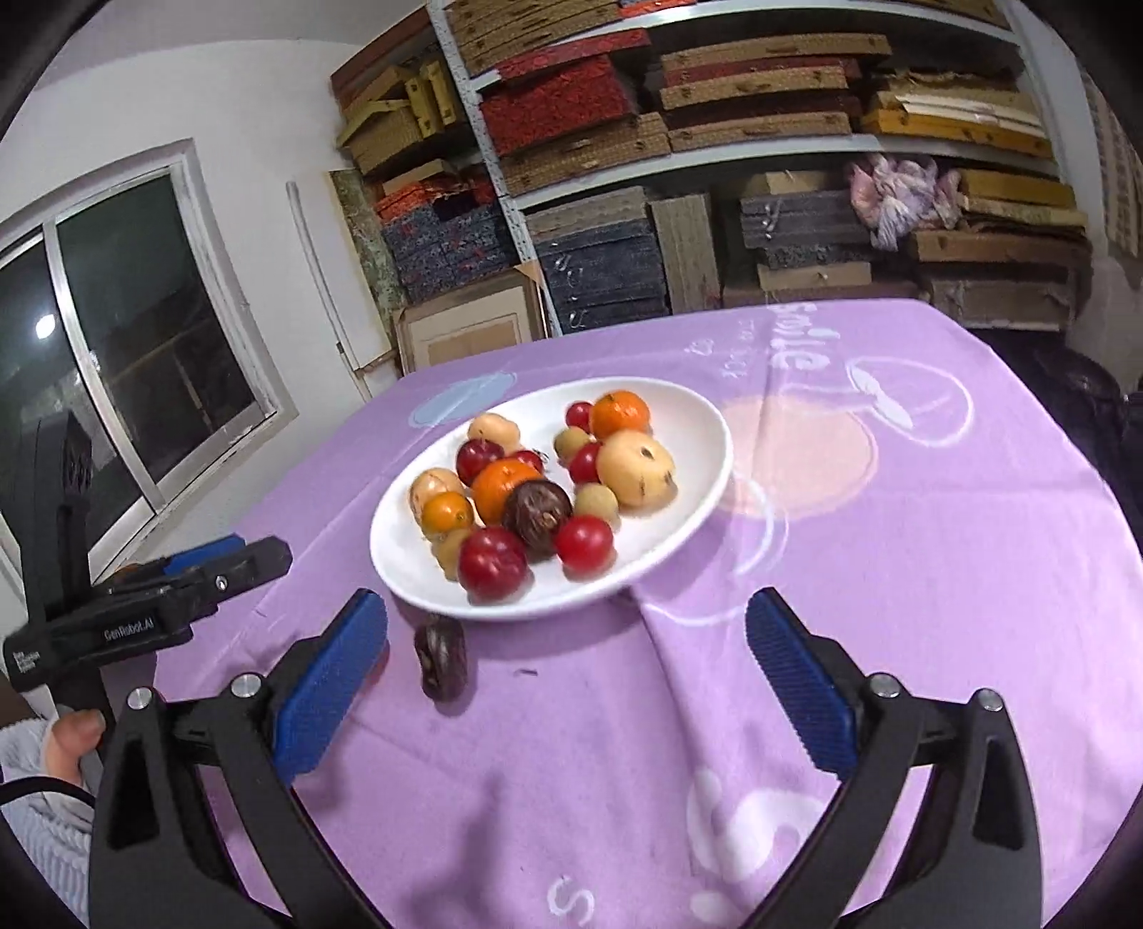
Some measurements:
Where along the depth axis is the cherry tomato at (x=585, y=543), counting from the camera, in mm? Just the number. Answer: 229
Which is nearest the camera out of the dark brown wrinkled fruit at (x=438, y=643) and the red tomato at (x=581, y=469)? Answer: dark brown wrinkled fruit
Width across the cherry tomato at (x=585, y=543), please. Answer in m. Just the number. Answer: 0.031
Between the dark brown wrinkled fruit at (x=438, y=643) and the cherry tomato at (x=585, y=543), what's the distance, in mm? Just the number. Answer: 92
